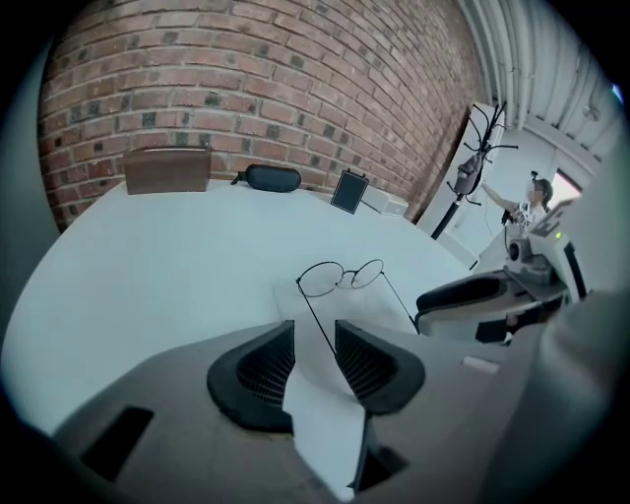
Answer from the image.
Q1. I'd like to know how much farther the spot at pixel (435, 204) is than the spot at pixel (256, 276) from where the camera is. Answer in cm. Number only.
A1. 87.2

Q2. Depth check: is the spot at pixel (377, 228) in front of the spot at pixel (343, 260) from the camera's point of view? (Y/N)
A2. N

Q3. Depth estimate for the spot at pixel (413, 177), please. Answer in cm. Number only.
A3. 86.1

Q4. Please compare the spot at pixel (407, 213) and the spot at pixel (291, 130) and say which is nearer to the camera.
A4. spot at pixel (291, 130)

